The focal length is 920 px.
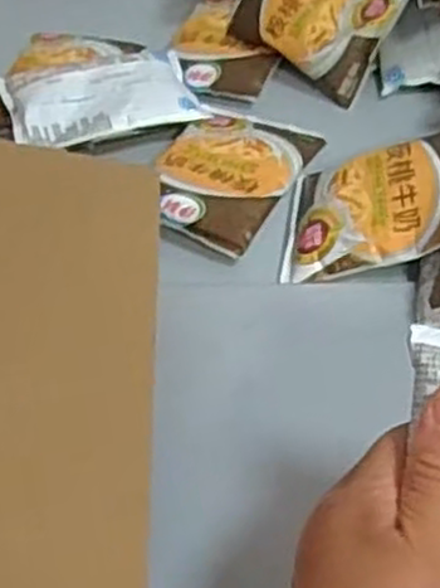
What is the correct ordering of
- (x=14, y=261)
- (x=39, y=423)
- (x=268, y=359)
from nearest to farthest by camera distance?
(x=39, y=423) < (x=14, y=261) < (x=268, y=359)

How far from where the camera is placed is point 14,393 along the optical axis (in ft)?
1.26

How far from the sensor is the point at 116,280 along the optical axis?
43.6cm

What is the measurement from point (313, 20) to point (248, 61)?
0.06m

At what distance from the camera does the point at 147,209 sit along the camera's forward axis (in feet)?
1.56

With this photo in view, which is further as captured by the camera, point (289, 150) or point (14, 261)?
point (289, 150)

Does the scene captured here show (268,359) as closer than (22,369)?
No

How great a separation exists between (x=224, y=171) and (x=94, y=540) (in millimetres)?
298

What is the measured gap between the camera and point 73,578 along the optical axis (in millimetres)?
331

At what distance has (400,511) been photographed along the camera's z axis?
11.39 inches

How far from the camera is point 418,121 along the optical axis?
630mm

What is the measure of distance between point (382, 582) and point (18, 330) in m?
0.20

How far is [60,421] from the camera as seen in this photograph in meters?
0.38

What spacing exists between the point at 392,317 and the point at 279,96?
231 millimetres

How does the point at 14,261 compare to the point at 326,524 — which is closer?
the point at 326,524

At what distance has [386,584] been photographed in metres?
0.28

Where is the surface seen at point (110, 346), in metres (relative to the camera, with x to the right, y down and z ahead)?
(-0.048, 0.023, 0.410)

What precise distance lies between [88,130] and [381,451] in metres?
0.38

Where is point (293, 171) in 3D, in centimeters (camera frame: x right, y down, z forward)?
(4.7, -7.8, 58.4)

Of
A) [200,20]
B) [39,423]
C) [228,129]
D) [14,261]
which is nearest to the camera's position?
[39,423]

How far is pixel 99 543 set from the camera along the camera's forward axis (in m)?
0.34

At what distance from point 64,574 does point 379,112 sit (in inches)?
16.63

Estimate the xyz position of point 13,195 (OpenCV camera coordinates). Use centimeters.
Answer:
(-10.1, -4.8, 46.2)
